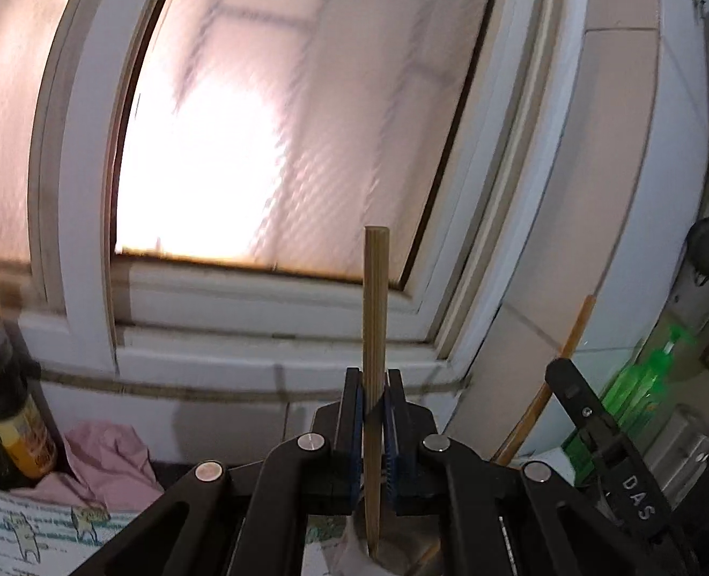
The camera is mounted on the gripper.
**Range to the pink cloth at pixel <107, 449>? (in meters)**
0.210

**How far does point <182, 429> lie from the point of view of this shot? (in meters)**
0.255

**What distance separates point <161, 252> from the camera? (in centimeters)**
28.4

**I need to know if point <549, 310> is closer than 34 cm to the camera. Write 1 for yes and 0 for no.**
1

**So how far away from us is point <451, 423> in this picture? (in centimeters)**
37.6

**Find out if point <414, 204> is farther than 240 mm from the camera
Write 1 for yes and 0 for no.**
1

